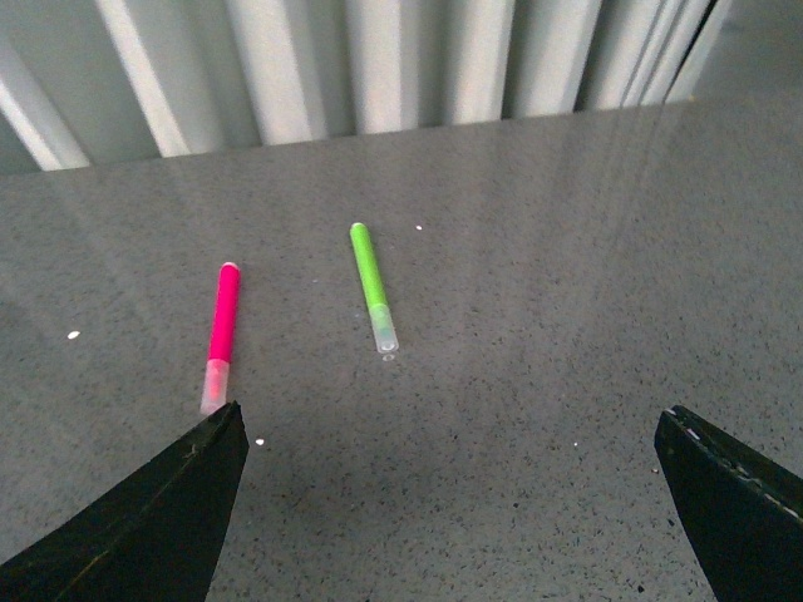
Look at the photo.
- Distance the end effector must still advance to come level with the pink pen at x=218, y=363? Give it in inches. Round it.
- 8 inches ahead.
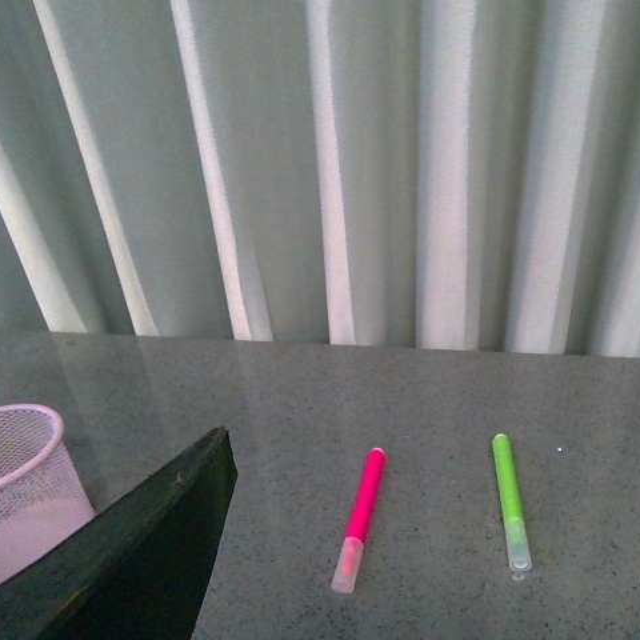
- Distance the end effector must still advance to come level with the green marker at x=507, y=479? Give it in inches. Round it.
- 10 inches ahead.
